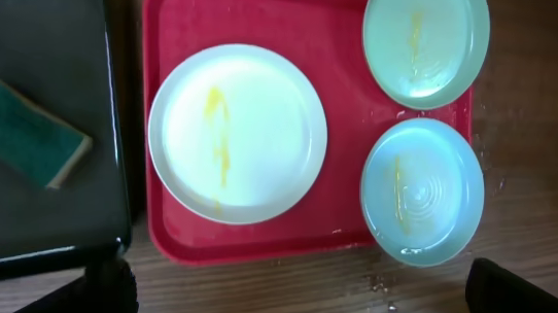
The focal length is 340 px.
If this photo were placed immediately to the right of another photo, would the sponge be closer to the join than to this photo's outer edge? yes
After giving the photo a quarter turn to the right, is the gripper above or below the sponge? below
